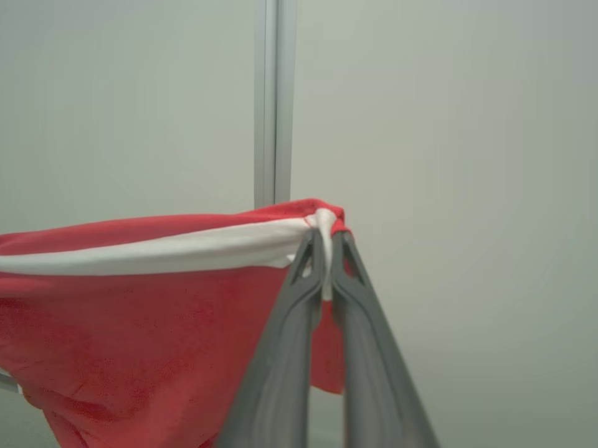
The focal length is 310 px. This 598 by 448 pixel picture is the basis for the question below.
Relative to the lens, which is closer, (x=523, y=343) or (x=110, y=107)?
(x=523, y=343)

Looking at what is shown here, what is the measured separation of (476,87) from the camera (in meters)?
0.412

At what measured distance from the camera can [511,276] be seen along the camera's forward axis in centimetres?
45.8

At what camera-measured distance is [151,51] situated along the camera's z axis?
54.1 centimetres

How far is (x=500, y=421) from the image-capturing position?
1.708 feet

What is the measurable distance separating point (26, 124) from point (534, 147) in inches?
37.08

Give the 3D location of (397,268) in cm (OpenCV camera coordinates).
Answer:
(16.7, 7.6, 50.8)

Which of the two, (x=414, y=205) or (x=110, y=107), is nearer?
(x=414, y=205)

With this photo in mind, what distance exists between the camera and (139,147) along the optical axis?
591 mm

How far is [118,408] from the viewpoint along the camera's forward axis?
23.2 centimetres

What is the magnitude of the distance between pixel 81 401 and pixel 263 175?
387 millimetres

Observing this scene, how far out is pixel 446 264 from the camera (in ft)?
1.586

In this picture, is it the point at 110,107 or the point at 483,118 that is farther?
the point at 110,107

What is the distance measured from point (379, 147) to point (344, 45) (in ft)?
0.530

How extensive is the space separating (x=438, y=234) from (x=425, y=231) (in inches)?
0.89

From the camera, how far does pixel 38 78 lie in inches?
24.27

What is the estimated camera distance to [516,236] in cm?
44.3

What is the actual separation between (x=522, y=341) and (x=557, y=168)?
293 mm

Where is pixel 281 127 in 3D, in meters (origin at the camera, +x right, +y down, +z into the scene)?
(-0.030, -0.163, 0.510)

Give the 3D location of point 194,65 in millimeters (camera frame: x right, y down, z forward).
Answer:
(-178, -271, 526)

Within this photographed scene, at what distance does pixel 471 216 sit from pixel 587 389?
0.383m
